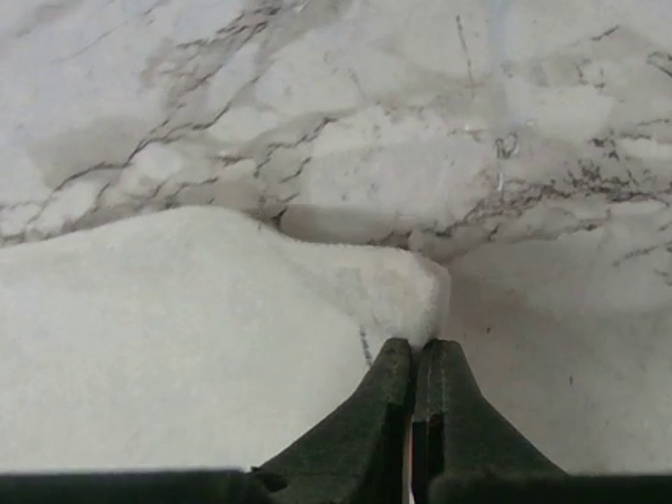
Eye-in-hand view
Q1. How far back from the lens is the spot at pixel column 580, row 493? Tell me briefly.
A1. From the lens, the spot at pixel column 580, row 493 is about 0.031 metres away.

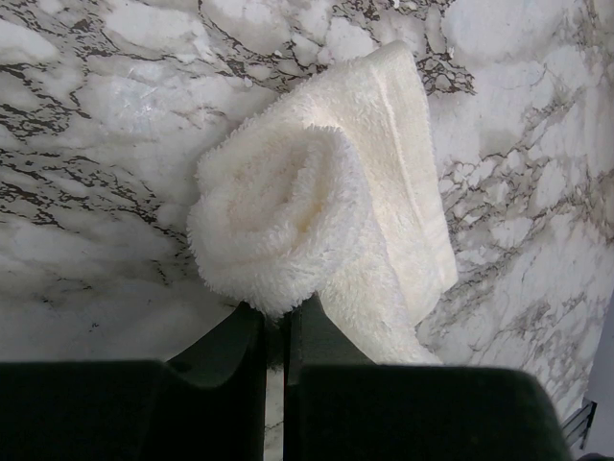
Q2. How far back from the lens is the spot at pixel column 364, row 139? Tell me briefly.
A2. From the lens, the spot at pixel column 364, row 139 is about 0.147 metres away.

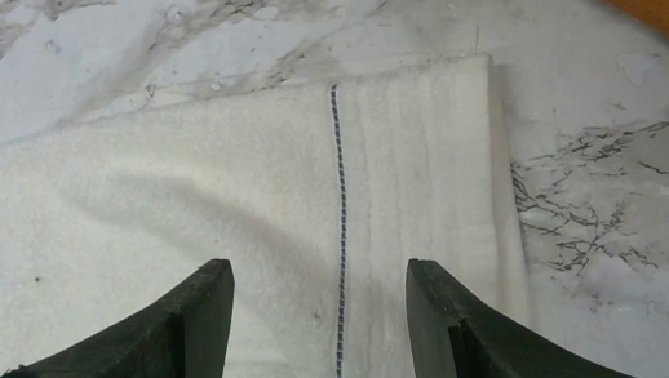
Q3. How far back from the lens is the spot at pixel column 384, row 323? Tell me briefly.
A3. From the lens, the spot at pixel column 384, row 323 is about 0.256 metres away.

